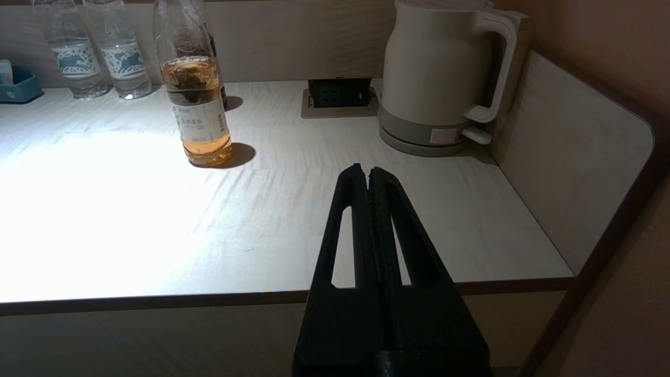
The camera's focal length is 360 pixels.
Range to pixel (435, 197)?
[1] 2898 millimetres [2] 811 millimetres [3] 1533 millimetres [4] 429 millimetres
[4] 429 millimetres
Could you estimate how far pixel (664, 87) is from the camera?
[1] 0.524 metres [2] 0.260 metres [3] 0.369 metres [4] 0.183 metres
[2] 0.260 metres
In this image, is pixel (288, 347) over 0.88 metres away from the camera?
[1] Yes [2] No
[2] No
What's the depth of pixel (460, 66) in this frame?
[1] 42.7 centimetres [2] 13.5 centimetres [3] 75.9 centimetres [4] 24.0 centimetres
[1] 42.7 centimetres
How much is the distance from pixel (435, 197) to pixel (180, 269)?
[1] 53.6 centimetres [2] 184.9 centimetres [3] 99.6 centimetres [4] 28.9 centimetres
[4] 28.9 centimetres
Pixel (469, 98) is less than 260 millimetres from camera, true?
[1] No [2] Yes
[1] No
